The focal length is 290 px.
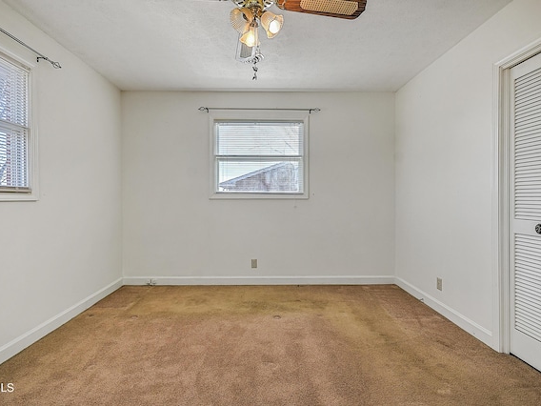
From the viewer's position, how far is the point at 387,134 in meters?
3.93

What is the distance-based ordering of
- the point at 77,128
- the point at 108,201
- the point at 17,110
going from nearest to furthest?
the point at 17,110 → the point at 77,128 → the point at 108,201

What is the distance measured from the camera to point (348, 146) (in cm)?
393

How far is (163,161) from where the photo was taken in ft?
12.7

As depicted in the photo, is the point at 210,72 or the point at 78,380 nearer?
the point at 78,380

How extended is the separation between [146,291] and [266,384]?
238 cm

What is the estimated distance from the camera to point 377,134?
3930 mm

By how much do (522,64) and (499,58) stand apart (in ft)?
0.55

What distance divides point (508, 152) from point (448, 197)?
741 mm

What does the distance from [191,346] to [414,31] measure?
315 centimetres

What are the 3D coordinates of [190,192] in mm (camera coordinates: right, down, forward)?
(-1061, -133, 3893)

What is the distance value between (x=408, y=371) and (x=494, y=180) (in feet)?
5.05

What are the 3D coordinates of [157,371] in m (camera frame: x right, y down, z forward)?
(-0.76, 1.13, 1.95)

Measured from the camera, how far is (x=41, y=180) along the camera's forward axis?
2.43 meters

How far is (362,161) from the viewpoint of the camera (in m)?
3.93

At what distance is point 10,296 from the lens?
6.91ft

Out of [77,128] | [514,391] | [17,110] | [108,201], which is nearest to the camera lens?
[514,391]

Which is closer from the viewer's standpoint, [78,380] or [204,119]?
[78,380]

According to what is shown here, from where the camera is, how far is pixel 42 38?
2441 millimetres

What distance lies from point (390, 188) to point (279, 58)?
2.22 meters

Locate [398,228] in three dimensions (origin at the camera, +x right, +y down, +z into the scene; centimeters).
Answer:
(169, 33, 386)

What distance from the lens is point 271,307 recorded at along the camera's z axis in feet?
10.2

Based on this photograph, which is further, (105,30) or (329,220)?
(329,220)
